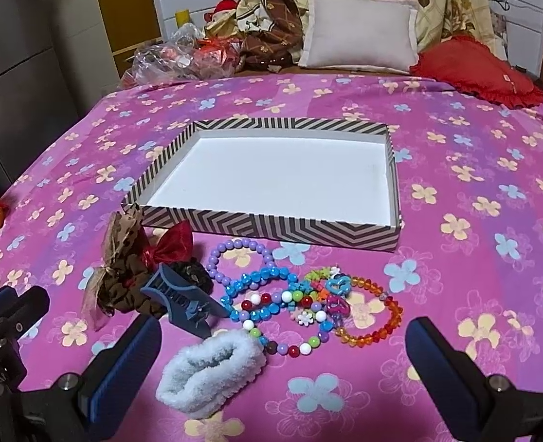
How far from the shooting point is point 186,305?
221 mm

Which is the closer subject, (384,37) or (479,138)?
(479,138)

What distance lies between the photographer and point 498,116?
0.502 m

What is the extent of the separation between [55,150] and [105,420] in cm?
85.0

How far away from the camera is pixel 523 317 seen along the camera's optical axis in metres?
0.200

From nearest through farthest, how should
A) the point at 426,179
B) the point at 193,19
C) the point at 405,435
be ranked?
the point at 405,435 → the point at 426,179 → the point at 193,19

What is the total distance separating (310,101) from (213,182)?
276 millimetres

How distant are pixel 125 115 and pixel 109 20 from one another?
94.9cm

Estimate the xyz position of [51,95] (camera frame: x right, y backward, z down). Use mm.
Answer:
(-1099, -1088, -633)

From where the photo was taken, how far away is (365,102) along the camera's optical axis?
558 millimetres

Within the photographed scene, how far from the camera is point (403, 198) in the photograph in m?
0.344

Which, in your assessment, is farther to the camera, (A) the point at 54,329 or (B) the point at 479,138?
(B) the point at 479,138

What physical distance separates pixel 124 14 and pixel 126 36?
4.87 inches

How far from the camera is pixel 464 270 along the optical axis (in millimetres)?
254

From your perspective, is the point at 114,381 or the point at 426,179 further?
the point at 426,179

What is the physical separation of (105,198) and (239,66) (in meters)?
0.737

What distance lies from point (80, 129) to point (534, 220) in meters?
1.027

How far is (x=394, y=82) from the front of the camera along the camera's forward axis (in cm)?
58.1

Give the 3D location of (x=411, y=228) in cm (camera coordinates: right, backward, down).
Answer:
(15.5, -30.6, 0.7)

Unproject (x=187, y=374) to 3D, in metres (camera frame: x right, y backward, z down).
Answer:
(-0.061, -0.187, 0.109)

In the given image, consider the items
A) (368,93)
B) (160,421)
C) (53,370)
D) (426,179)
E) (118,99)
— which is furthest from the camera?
(118,99)

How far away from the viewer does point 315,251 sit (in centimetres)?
30.1

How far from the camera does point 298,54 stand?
0.923 metres
